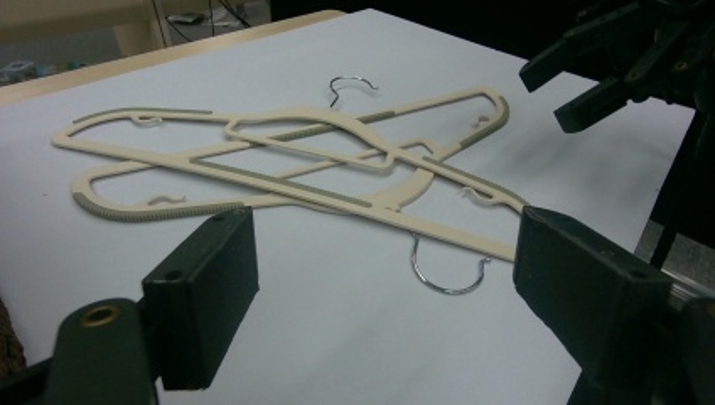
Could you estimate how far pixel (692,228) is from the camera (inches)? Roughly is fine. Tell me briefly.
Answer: The camera is 41 in from pixel (692,228).
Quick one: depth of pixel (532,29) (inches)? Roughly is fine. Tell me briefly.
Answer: It's roughly 32 in from the lens.
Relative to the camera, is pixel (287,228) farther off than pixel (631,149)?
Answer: nope
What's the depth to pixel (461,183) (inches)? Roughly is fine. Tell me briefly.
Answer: Roughly 12 in from the viewpoint.
